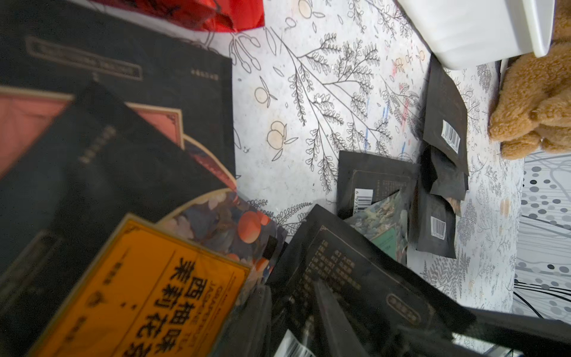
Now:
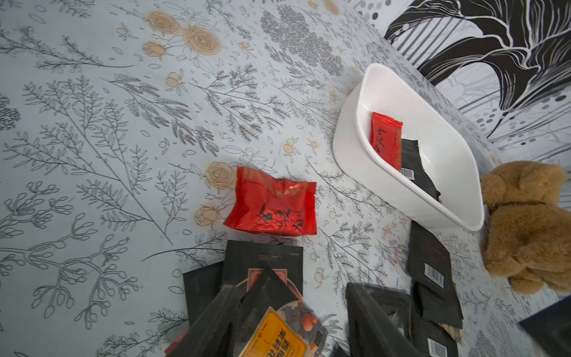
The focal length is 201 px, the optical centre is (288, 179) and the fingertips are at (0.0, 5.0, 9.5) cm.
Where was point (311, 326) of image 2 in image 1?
[257, 231]
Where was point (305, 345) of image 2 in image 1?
[246, 268]
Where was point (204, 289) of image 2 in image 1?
out of view
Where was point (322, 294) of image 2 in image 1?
[285, 170]
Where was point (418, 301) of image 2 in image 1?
[429, 172]
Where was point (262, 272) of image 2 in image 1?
[66, 109]
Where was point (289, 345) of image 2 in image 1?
[206, 284]
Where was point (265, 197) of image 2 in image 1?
out of view
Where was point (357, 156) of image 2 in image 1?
out of view
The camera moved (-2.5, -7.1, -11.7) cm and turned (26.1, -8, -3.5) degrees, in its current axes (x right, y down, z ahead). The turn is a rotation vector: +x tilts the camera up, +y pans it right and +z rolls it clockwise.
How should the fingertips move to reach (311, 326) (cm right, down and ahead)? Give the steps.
In image 1: (257, 231)
Lens distortion: small
Corrected for the turn = (257, 231) rotated by (-26.1, 8, 3.5) degrees = (274, 348)
Disparity in x = 274 - 311 = -37 px
Pixels from centre = 274 - 288 = -14 px
Depth = (focal length * move right - pixels from centre * move ahead) / disparity = (201 * (-2.5) - (-14) * (-11.7)) / (-37) = (-502.5 - 163.8) / (-37) = -666.3 / (-37) = 18.0 cm
Right of the camera: about 2.0 cm
Down from the camera: about 12.3 cm
From the fingertips = (right, down, depth) - fingertips = (2.0, 12.3, 18.0) - (0.0, 5.0, 9.5) = (2.0, 7.3, 8.5) cm
Between the fingers? no
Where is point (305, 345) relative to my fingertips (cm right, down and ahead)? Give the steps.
In image 1: (246, 268)
Lens distortion: small, but non-square pixels can throw off triangulation
Depth by eye: about 17.5 cm
Right of the camera: about 1.5 cm
Down from the camera: about 13.5 cm
From the fingertips = (right, down, depth) - fingertips = (1.5, 13.5, 17.5) - (0.0, 5.0, 9.5) = (1.5, 8.5, 8.0) cm
Between the fingers? no
